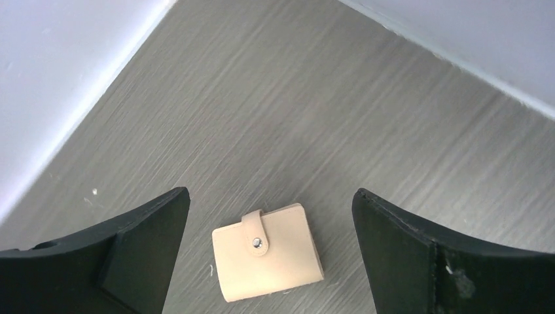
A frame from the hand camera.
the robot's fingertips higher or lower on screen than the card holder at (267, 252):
higher
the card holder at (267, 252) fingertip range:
14.5 centimeters
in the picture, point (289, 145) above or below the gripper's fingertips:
above
